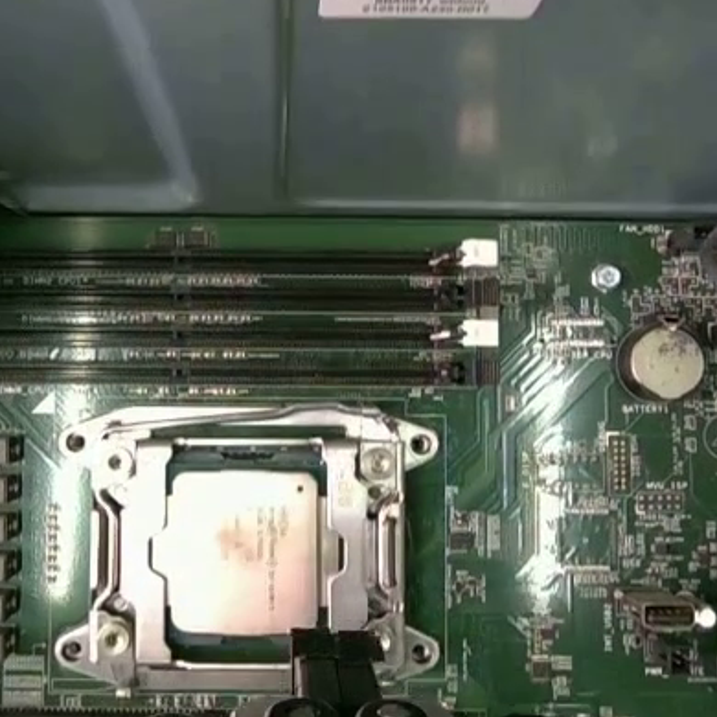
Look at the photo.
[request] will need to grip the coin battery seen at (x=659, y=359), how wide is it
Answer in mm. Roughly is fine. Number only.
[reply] 23
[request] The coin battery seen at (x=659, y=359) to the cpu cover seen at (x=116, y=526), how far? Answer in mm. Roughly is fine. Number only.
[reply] 152
